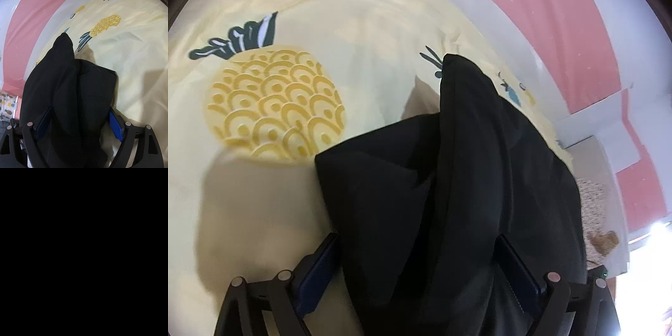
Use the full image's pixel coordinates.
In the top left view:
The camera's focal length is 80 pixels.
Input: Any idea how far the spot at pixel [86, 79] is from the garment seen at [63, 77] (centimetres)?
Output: 3.5 cm
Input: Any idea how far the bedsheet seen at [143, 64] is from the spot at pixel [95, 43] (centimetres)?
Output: 14.0 cm
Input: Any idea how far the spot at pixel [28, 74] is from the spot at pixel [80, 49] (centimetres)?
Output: 120.9 cm
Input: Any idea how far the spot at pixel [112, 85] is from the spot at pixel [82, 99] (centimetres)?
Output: 4.9 cm
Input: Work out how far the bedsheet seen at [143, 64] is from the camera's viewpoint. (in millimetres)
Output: 88 mm
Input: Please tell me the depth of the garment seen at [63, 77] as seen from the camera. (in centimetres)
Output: 12.0 cm
